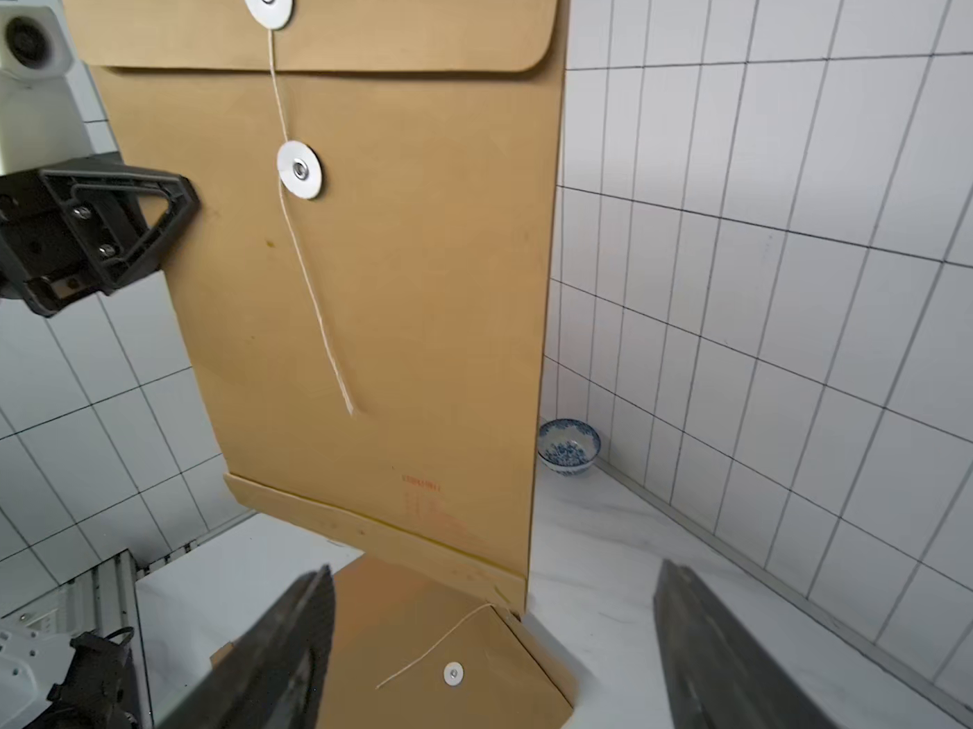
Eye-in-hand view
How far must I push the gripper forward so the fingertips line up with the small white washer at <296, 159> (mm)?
163 mm
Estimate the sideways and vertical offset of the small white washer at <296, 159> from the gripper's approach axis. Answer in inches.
3.7 in left, 2.3 in up
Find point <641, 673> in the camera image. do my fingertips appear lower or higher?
higher
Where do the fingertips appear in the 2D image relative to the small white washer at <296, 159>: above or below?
below
